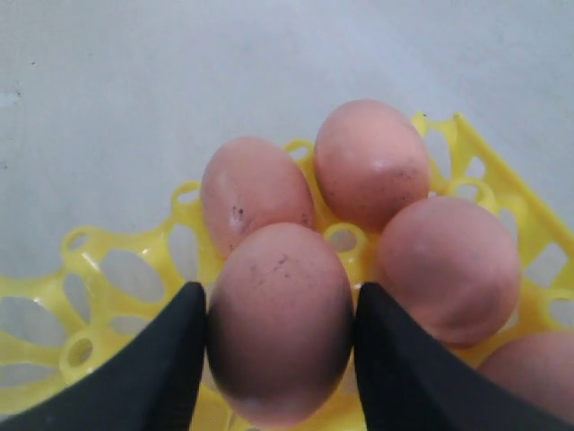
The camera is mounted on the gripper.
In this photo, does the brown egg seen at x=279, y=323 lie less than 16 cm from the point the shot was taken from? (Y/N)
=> Y
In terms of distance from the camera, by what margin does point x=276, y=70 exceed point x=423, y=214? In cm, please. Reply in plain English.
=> Close to 17.4 cm.
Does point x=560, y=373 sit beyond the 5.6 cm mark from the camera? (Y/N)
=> Y
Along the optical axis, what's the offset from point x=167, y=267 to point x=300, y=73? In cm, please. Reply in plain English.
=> Roughly 10.1 cm.
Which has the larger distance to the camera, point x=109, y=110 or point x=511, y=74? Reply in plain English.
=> That's point x=109, y=110.
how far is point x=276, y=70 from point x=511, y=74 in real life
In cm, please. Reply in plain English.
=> I get 14.5 cm.
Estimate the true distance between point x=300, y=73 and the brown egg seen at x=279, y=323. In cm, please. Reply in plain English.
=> It comes to 22.9 cm.
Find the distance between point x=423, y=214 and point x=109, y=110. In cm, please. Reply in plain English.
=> ~25.0 cm
